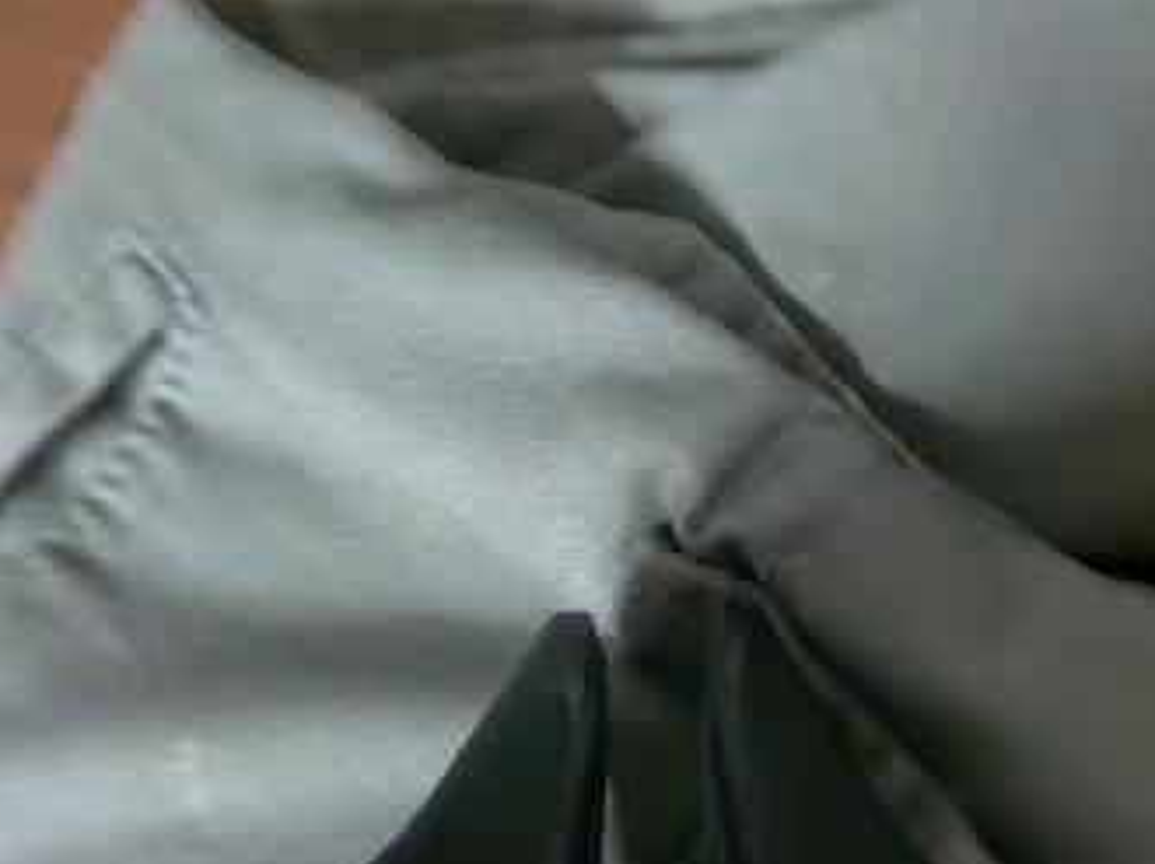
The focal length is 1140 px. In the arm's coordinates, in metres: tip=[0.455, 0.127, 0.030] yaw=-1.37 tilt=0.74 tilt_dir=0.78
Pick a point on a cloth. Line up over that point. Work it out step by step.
Cloth: pixel (1100, 271)
Where the gripper would land: (797, 646)
Gap right in the image ≈ 0.033 m
Gap up in the image ≈ 0.039 m
Image right, in the arm's axes = (cos(yaw), sin(yaw)) = (cos(-1.37), sin(-1.37)) = (0.199, -0.980)
Image up, in the arm's axes = (-sin(yaw), cos(yaw)) = (0.980, 0.199)
Move = gap right × image right + gap up × image up = 0.033 × (0.199, -0.980) + 0.039 × (0.980, 0.199) = (0.045, -0.025) m
Goal = tip + move = (0.455, 0.127) + (0.045, -0.025) = (0.500, 0.102) m
Length of the move = √(0.045² + (-0.025)²) = 0.051 m
Lined up already (within 0.02 m)? 0.051 ≥ 0.02, so no
